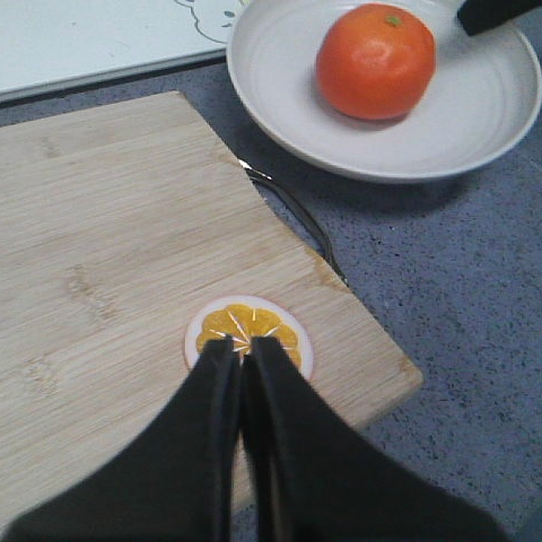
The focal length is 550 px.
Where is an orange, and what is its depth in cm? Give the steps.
Position in the image: (377, 53)
Opposite edges: (325, 37), (425, 87)
Size in the image = √((425 - 325)² + (87 - 37)²) = 112 px
True size ≈ 7.0 cm
Depth = focal length × true size / size in the image = 550 × 7.0 / 112 = 34.4 cm
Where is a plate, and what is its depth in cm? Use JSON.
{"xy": [480, 104], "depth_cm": 37.6}
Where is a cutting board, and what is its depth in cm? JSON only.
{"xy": [53, 248], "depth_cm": 27.2}
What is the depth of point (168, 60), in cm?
40.1
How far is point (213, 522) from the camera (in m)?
0.061
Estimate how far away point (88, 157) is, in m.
0.317
